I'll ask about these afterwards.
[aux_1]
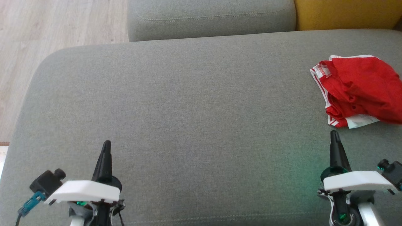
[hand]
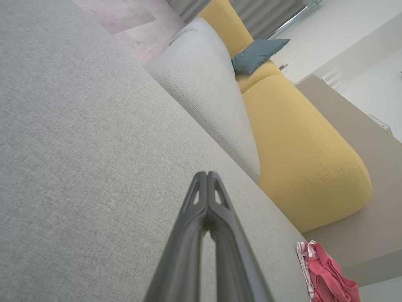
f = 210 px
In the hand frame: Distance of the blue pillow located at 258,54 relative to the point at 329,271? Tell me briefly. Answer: About 177.1 cm.
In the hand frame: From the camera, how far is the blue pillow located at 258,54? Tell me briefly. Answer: I'd estimate 179.6 cm.
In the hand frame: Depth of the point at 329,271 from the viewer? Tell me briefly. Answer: Depth: 43.8 cm.
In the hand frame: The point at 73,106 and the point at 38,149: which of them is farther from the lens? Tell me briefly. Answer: The point at 73,106 is further.
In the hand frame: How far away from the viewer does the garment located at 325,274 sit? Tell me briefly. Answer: 42.9 cm from the camera.
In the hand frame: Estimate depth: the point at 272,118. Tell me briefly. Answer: Estimated at 114.1 cm.
